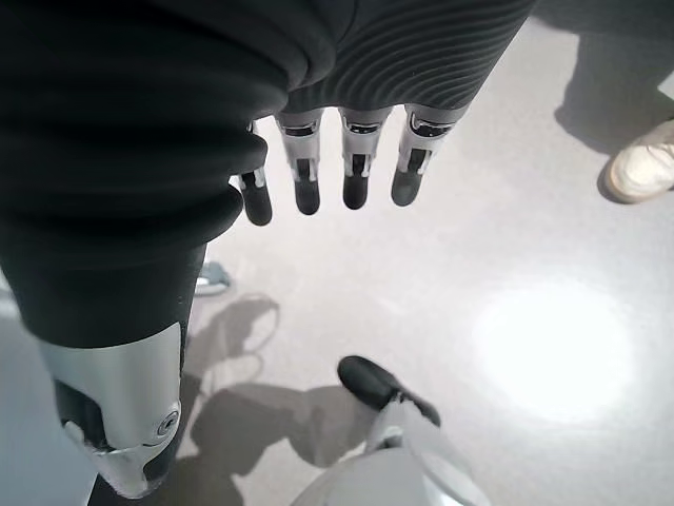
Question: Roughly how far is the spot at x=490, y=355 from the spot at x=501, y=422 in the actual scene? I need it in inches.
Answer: 4.0

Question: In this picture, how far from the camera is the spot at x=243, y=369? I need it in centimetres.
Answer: 65.0

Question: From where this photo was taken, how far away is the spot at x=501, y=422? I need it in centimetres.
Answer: 51.8

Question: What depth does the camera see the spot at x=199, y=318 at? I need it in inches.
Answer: 27.5

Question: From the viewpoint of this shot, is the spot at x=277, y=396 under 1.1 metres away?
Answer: yes

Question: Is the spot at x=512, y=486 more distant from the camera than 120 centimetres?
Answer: no

